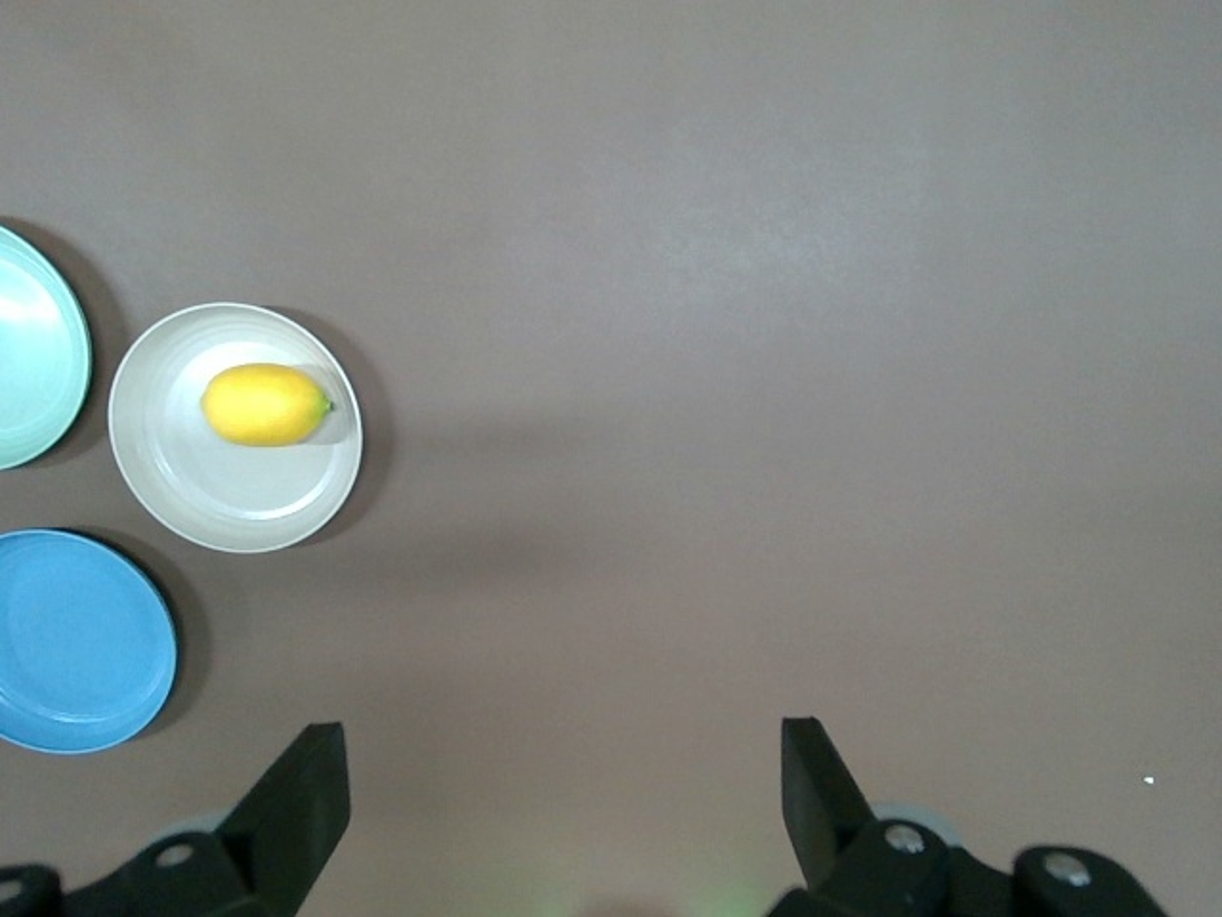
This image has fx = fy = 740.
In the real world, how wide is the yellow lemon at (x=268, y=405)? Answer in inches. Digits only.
2.4
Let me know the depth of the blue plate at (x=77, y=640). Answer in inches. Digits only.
24.8
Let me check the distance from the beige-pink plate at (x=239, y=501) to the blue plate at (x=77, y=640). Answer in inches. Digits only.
7.7
